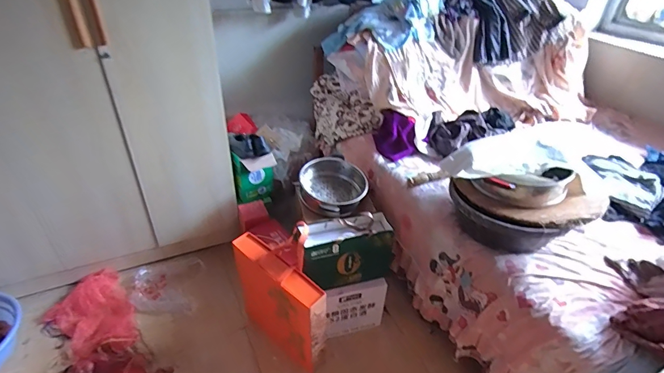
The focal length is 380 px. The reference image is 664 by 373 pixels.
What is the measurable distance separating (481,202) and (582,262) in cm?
41.7

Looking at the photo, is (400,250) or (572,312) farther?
(400,250)

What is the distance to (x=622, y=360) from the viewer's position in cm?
103.6

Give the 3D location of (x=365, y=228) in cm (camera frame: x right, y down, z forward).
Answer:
(13.2, 16.6, 152.4)

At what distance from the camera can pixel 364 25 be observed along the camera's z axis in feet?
6.97

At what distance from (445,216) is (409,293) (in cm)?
42.0

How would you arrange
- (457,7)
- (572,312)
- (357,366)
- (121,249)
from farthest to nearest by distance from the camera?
1. (457,7)
2. (121,249)
3. (357,366)
4. (572,312)

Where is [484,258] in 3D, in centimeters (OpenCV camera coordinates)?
(55.3, 25.9, 138.1)

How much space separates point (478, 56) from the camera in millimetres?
2170

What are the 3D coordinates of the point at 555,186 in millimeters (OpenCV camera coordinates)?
(760, -1, 1301)

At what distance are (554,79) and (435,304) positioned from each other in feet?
5.30

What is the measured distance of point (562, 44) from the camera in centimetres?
224.5

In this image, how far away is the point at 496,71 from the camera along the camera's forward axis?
2199 mm

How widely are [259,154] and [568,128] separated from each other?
1770mm

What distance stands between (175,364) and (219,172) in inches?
34.69

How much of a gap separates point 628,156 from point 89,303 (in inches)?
108.57

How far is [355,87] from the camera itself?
7.208 ft

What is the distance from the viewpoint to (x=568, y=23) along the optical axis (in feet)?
7.40

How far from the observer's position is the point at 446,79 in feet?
7.09

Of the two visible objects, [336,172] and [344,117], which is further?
[344,117]

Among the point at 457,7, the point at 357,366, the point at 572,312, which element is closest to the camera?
the point at 572,312

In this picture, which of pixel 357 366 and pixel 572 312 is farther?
pixel 357 366

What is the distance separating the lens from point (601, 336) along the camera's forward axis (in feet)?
3.64
